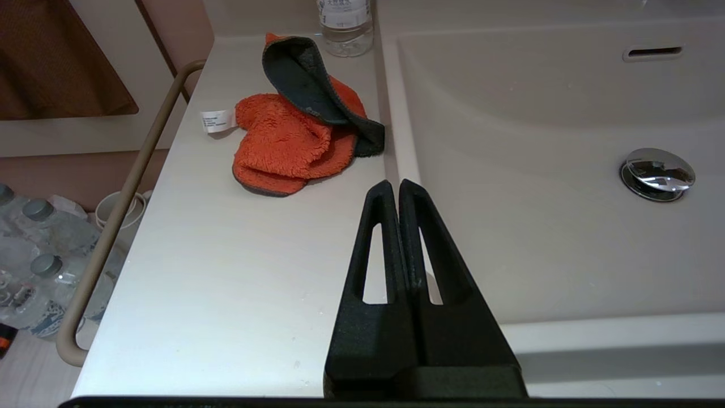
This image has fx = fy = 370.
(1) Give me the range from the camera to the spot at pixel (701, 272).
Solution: 337 mm
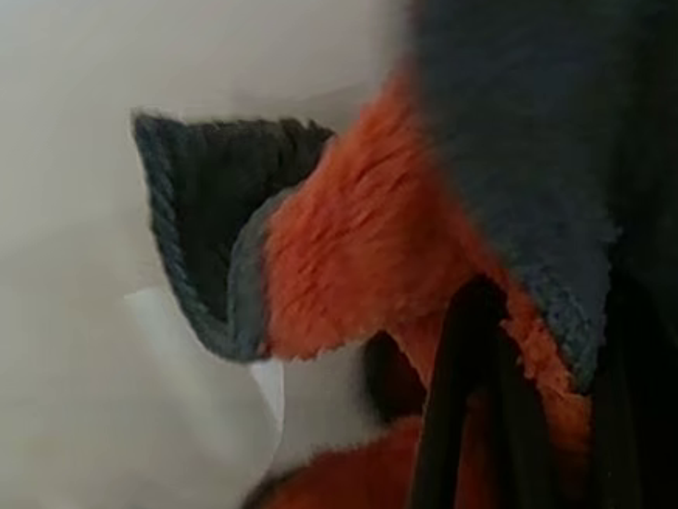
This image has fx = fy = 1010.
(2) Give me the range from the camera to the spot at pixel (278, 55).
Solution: 177 mm
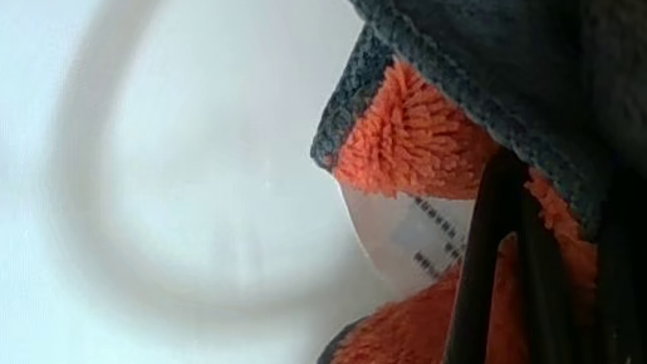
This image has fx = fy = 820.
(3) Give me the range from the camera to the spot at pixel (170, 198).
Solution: 196 mm
